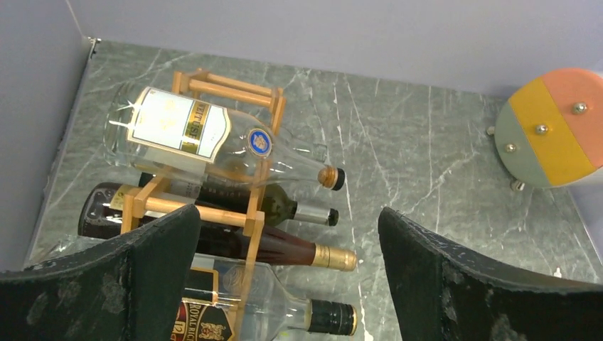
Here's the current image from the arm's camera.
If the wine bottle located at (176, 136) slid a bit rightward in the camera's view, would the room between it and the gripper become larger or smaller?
Smaller.
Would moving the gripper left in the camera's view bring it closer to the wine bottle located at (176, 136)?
Yes.
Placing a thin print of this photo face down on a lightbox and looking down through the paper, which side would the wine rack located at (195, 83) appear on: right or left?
Right.
